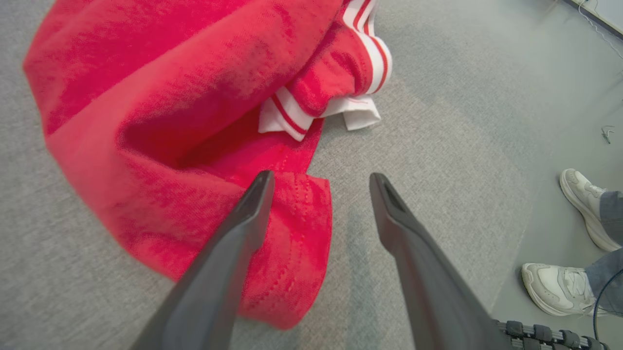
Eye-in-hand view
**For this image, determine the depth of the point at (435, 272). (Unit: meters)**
0.066 m

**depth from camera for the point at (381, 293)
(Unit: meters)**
0.117 m

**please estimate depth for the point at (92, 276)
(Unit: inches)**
3.3 in

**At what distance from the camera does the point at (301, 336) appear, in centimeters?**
9.9 cm

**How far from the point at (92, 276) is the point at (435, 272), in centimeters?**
11.8 cm

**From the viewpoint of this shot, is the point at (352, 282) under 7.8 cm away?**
no

